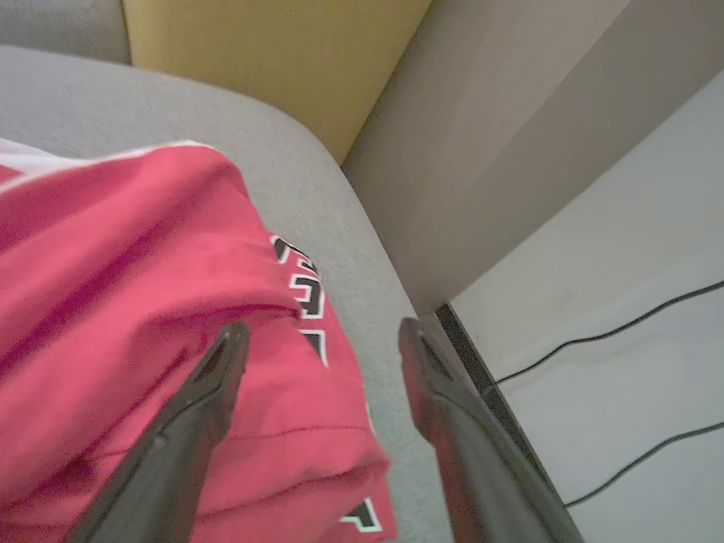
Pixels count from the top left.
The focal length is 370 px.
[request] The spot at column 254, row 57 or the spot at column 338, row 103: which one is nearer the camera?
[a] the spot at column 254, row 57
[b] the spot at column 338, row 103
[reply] [a] the spot at column 254, row 57
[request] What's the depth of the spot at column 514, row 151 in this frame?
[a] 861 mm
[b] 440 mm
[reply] [b] 440 mm
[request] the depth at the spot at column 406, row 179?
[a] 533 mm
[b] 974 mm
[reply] [a] 533 mm
